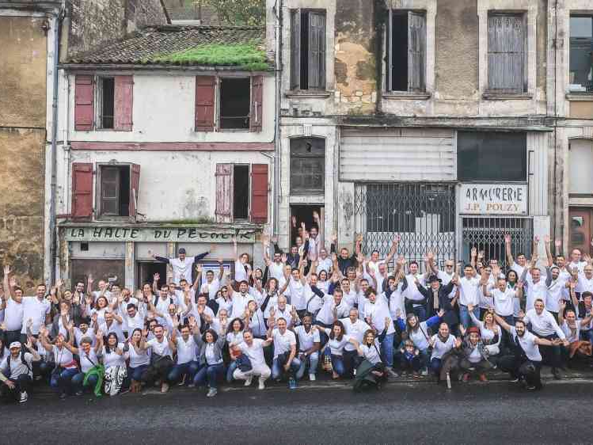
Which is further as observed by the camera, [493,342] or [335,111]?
[335,111]

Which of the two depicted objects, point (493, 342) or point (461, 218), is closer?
point (493, 342)

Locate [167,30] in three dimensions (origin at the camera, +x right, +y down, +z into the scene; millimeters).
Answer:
(-4731, -7036, 22731)

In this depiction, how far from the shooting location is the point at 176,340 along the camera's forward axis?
12.6 m

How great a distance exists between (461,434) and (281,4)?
45.6 feet

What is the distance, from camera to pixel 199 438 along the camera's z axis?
383 inches

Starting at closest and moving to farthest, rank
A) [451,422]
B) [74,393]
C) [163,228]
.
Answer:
[451,422] → [74,393] → [163,228]

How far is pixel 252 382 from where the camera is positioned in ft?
42.1

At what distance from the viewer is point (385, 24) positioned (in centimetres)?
1870

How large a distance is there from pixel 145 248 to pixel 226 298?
5.75 meters

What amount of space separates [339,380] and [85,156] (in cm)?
1080

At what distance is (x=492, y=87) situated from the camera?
62.1 ft

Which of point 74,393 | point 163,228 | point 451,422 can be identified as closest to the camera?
point 451,422

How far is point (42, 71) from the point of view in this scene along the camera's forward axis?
61.1ft

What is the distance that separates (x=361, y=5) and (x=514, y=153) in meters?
6.41

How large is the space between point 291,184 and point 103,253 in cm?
603

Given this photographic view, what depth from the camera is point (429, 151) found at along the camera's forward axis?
1886 cm

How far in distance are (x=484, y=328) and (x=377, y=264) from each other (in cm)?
305

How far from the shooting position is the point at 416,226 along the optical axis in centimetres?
1873

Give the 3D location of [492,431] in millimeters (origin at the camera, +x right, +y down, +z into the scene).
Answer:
(3064, 3282, 9776)

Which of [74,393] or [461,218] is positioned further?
[461,218]

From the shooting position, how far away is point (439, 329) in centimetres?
1246

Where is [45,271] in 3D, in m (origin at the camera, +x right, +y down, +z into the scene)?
(-7.48, 1.45, 18.45)
